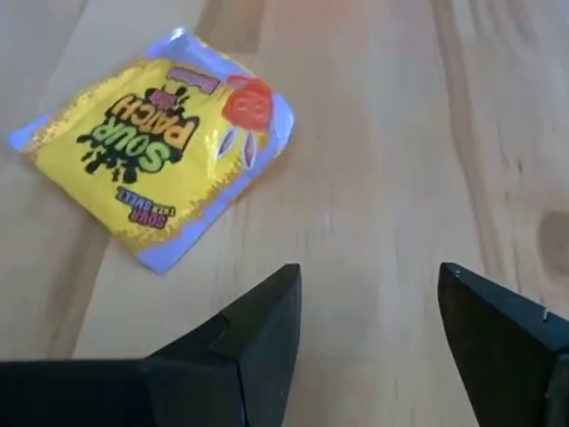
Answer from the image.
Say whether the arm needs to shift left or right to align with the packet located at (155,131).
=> Left.
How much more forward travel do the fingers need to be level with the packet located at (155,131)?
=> 35mm.
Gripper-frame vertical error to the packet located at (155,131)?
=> Up: 36mm.
